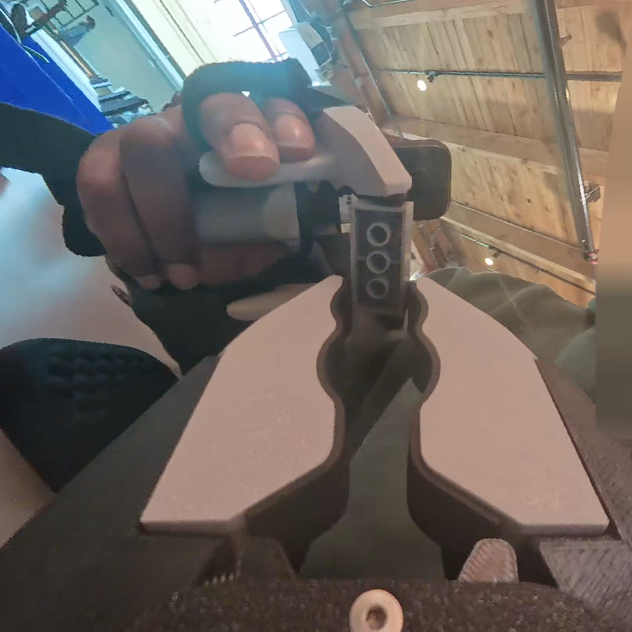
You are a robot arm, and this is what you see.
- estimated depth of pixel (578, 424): 73 millimetres
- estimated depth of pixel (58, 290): 387 millimetres
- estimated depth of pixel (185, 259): 201 millimetres
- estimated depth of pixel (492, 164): 4404 millimetres
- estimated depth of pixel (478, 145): 4140 millimetres
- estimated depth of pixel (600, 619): 45 millimetres
